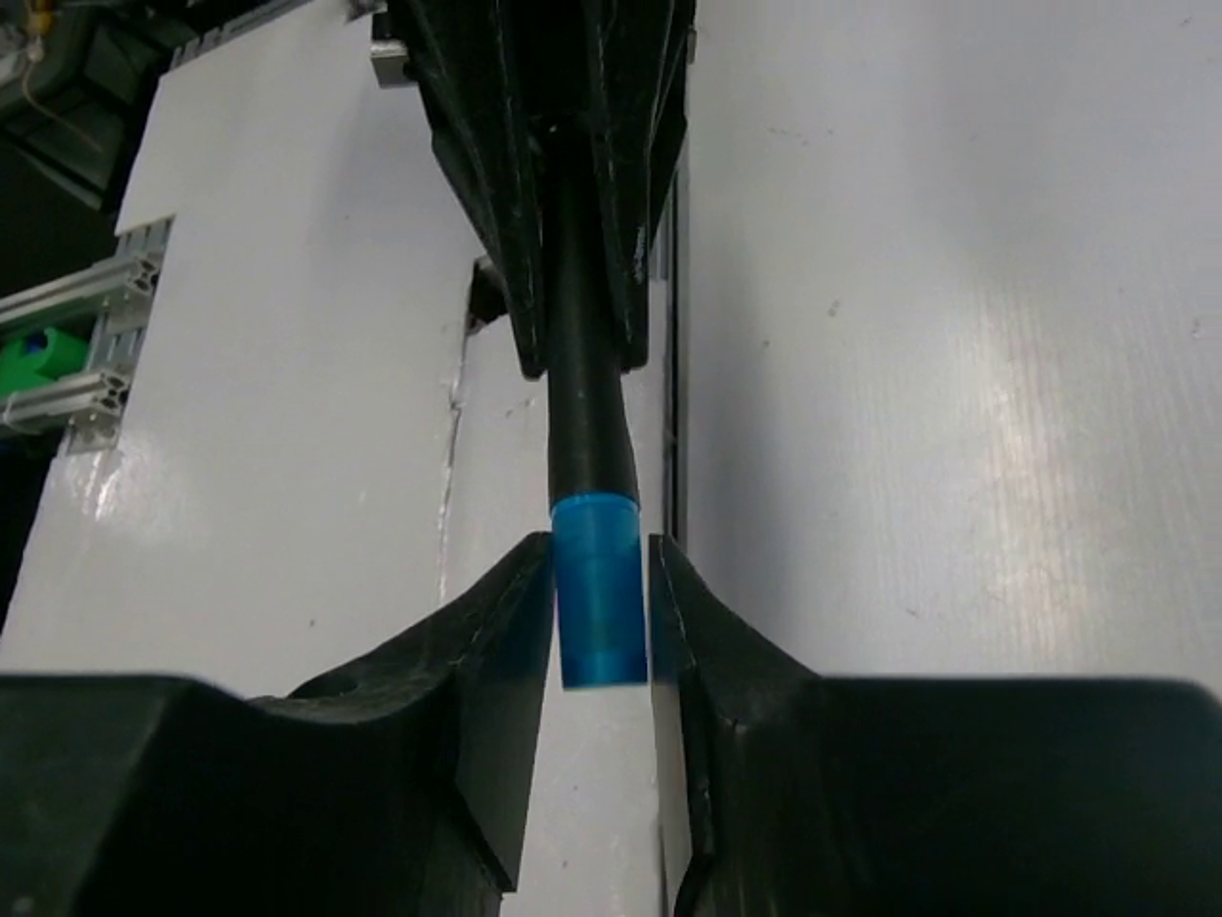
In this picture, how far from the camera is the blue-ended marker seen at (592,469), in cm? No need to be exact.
I'd estimate 13 centimetres.
